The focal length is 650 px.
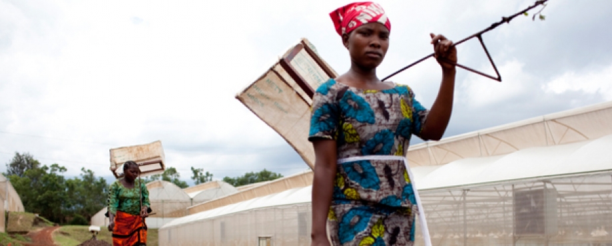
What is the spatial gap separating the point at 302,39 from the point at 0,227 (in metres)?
23.0

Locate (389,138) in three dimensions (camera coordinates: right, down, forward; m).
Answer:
(0.32, 0.06, 2.51)

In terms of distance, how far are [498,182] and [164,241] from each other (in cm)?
2741

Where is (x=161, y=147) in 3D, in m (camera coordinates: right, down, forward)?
(-3.45, 0.59, 15.51)

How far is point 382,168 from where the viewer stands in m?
2.48

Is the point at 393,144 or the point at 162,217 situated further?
the point at 162,217

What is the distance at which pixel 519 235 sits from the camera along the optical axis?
10.8 meters

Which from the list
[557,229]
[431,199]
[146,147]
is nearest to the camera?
[557,229]

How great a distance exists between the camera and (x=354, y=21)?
2.60 m

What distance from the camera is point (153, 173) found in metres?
15.6

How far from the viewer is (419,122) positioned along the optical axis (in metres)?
2.69

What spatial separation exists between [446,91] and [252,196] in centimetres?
3645

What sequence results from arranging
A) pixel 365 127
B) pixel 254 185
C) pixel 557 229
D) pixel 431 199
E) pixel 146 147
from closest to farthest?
pixel 365 127, pixel 557 229, pixel 431 199, pixel 146 147, pixel 254 185

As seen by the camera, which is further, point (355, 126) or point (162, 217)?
point (162, 217)

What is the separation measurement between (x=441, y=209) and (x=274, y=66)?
7.89 meters

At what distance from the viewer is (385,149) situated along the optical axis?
250 centimetres

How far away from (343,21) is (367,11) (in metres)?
0.12

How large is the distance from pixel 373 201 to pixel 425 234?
37cm

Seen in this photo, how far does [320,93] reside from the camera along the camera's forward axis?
102 inches

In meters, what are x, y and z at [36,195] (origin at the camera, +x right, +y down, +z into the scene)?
(-28.30, 7.57, 68.38)

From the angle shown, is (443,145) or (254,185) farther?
(254,185)

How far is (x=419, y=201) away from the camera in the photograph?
8.53 feet

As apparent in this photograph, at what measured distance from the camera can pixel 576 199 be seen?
33.1 ft
